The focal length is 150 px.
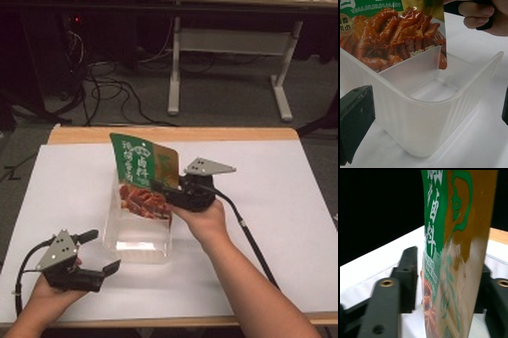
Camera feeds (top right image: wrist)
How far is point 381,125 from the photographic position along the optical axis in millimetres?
179

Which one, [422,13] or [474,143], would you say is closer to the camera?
[474,143]

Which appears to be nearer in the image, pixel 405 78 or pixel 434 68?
pixel 405 78

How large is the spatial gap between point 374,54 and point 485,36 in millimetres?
354

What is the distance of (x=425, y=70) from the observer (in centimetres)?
22.9

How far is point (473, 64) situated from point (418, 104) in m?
0.145

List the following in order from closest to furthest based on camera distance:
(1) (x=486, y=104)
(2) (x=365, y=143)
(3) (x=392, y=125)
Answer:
(3) (x=392, y=125)
(2) (x=365, y=143)
(1) (x=486, y=104)

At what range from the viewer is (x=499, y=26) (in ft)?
0.696

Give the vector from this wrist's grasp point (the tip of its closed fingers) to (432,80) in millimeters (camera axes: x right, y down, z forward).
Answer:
(6, -13, 149)

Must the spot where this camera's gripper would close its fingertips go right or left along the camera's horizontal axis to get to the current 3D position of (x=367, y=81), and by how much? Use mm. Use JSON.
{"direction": "left", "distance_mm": 60}

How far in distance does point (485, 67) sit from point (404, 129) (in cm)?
9.0

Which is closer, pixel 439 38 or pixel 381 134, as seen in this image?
pixel 381 134

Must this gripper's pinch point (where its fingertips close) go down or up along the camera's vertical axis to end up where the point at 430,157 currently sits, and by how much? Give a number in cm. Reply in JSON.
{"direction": "down", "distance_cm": 7.0}

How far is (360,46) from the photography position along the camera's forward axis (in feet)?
0.672

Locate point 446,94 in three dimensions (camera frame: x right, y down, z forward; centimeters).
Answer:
(3.5, 1.6, 23.9)

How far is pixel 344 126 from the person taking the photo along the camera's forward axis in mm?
64

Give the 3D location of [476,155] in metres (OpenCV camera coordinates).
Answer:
(0.056, 0.077, 0.163)

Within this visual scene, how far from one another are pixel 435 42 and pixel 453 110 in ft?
0.464

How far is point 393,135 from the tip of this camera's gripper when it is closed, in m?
0.083

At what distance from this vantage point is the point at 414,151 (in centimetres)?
15.0

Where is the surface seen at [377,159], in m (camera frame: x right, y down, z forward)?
(-0.048, 0.078, 0.156)

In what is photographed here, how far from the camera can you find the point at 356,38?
20.0 cm

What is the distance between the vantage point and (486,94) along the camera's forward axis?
0.244 meters

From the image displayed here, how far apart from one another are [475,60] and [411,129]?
0.253 metres

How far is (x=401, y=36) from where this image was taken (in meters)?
0.213

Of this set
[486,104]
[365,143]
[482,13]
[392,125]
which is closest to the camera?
[392,125]
